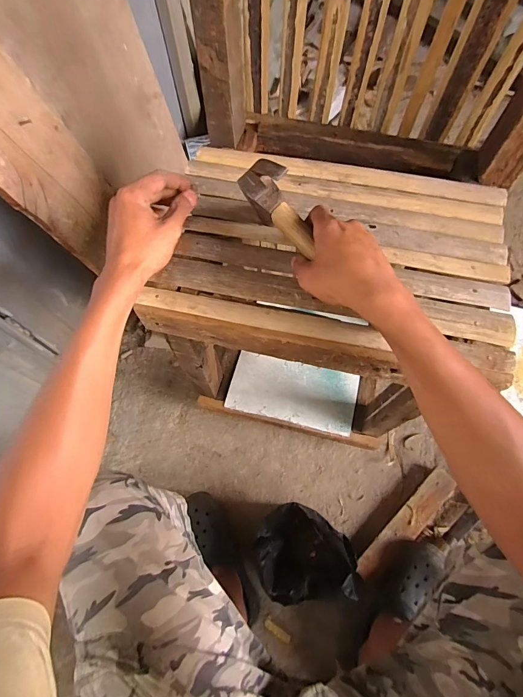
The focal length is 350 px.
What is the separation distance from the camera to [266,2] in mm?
410

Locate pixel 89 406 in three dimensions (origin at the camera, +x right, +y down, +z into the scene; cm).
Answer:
(-15.3, 5.2, 31.1)

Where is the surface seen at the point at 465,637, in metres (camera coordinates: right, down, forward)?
(0.232, 0.329, 0.406)

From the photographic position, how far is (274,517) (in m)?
0.734

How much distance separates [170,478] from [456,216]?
77.2 cm

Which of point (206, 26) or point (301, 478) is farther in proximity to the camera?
point (301, 478)

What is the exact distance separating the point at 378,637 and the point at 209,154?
84.8 centimetres

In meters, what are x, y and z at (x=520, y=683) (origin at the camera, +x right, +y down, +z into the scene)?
(0.259, 0.335, 0.357)

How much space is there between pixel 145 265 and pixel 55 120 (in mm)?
412

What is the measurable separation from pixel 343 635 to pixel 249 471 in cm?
37.0

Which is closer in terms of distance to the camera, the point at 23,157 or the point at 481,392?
the point at 481,392

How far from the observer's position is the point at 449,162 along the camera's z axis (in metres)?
0.491

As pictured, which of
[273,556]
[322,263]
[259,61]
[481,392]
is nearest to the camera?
[481,392]

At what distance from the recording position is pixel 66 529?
286 millimetres

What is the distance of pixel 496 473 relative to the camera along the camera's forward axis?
0.265m

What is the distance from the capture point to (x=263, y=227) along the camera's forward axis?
0.429 meters

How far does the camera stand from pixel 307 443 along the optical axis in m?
0.862

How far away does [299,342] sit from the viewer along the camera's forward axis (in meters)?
0.376

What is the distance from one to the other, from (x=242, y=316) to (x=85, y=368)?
161 mm

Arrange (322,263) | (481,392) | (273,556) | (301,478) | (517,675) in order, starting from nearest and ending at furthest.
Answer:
(481,392)
(322,263)
(517,675)
(273,556)
(301,478)

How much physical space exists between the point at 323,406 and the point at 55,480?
582 mm

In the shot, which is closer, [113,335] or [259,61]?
[113,335]

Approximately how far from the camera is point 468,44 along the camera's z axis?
39.7 cm
